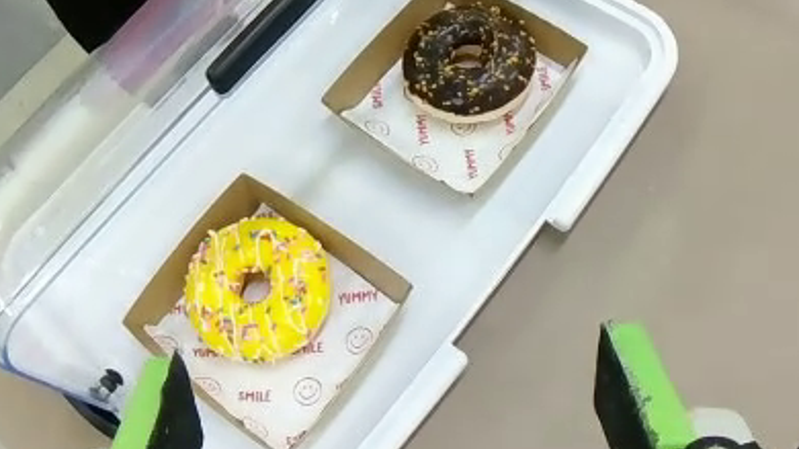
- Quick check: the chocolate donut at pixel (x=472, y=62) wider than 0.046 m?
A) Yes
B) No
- A
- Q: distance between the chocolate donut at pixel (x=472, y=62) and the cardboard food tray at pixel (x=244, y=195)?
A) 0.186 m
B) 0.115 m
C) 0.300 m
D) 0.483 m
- A
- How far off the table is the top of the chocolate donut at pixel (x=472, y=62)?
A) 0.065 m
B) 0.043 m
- B
